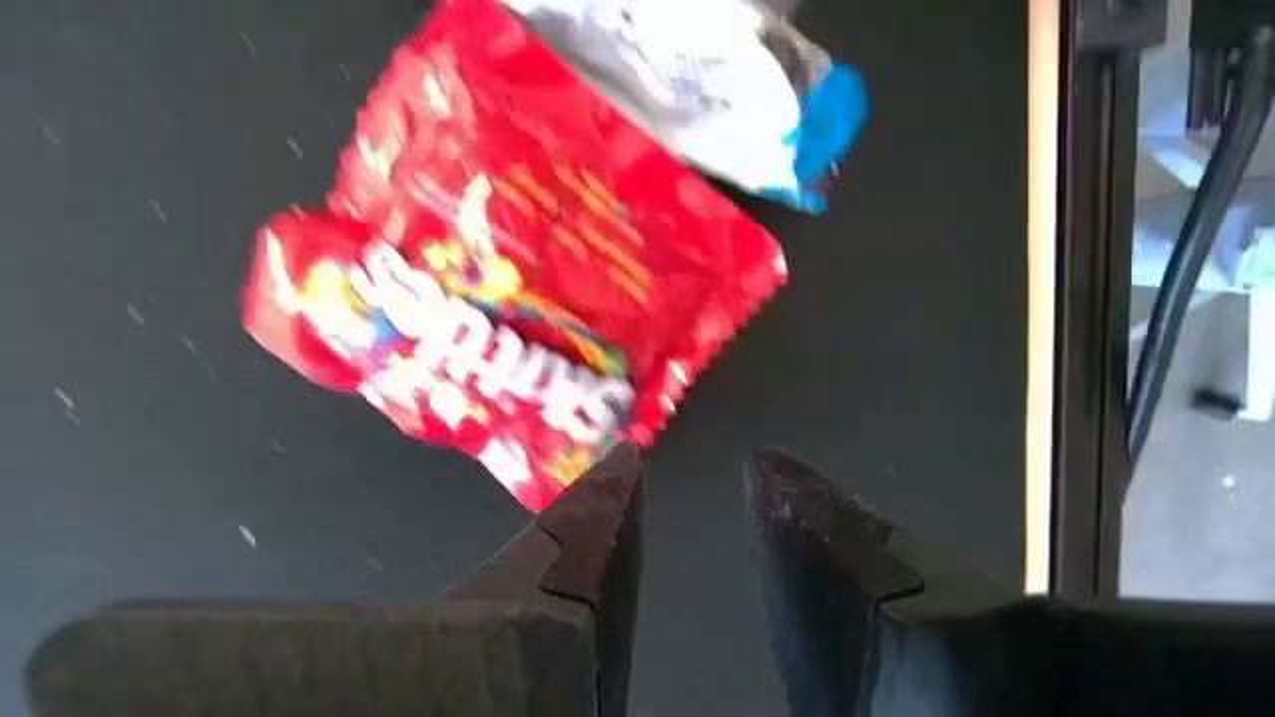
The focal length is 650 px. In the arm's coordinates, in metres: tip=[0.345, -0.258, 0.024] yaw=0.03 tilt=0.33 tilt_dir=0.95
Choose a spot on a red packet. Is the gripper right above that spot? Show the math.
Red packet: at (514, 315)
Where the gripper would land: (662, 442)
Error right in the image: about -0.030 m
Error up in the image: about 0.027 m
Image right, in the arm's axes = (cos(yaw), sin(yaw)) = (cos(0.03), sin(0.03)) = (1.000, 0.030)
Image up, in the arm's axes = (-sin(yaw), cos(yaw)) = (-0.030, 1.000)
Move = error right * image right + error up * image up = -0.030 * (1.000, 0.030) + 0.027 * (-0.030, 1.000) = (-0.031, 0.026) m
Target = tip + move = (0.345, -0.258) + (-0.031, 0.026) = (0.314, -0.232) m
Distance to move = sqrt((-0.031)^2 + 0.026^2) = 0.040 m
Lined up (within 0.02 m)? 0.040 >= 0.02, so no
